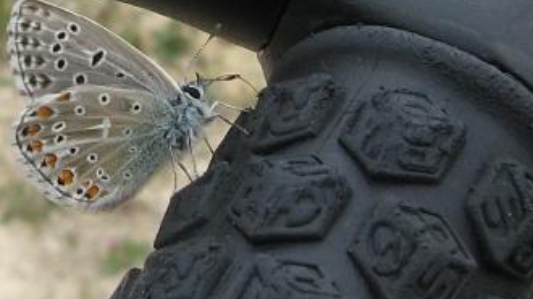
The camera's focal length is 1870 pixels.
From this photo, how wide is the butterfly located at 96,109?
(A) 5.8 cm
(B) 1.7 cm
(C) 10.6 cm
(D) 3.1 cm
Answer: (B)
